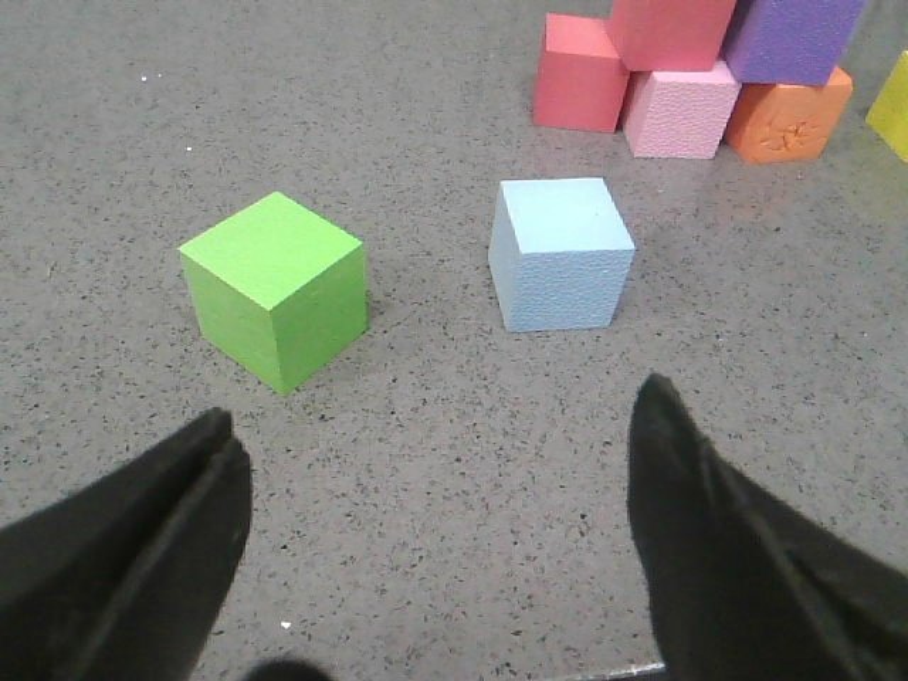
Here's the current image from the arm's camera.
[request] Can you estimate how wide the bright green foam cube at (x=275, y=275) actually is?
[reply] About 9 centimeters
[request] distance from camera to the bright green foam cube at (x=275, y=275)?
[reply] About 31 centimeters
